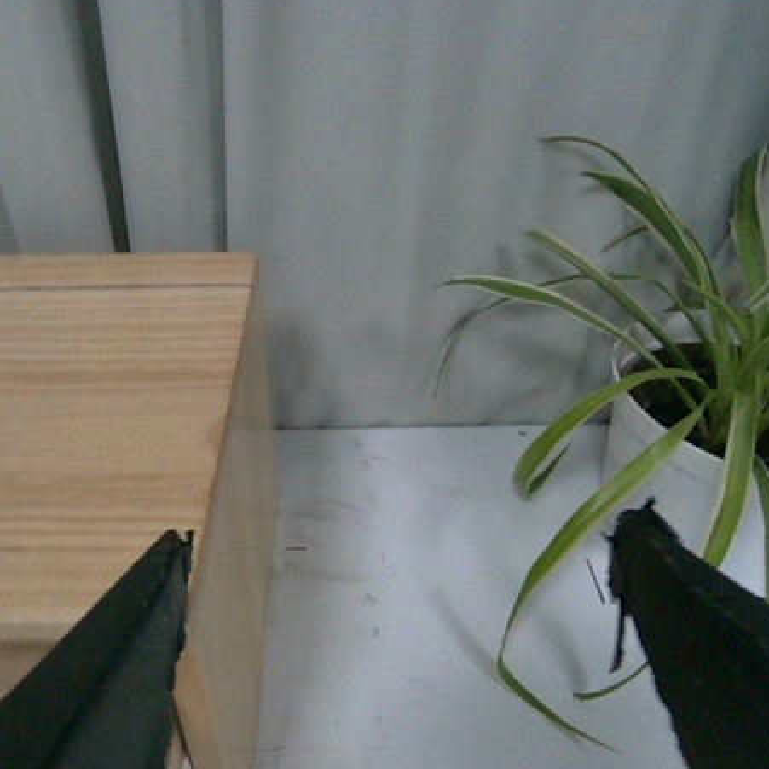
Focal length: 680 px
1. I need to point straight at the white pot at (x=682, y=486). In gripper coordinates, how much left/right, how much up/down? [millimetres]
right by 216, then down by 191
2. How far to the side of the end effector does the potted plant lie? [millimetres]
right by 243
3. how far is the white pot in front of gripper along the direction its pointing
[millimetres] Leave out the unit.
250
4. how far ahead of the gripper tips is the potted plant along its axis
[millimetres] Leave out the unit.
293
